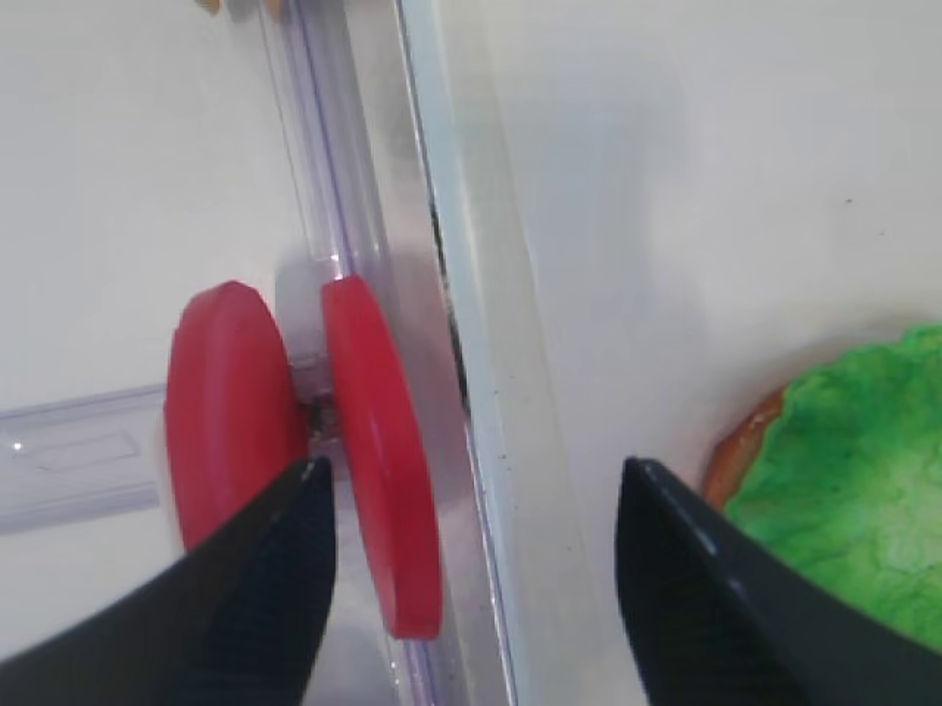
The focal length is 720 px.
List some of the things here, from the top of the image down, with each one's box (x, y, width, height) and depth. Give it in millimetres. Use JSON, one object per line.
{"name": "white tray", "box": [0, 0, 511, 706], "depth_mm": 198}
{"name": "white tray", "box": [402, 0, 540, 703], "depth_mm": 209}
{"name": "red plastic object", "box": [322, 277, 120, 361], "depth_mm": 129}
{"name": "red plastic object", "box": [165, 282, 143, 268], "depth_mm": 133}
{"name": "green lettuce leaf", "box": [726, 327, 216, 325], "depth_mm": 204}
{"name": "brown bread bun", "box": [702, 388, 83, 122], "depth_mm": 208}

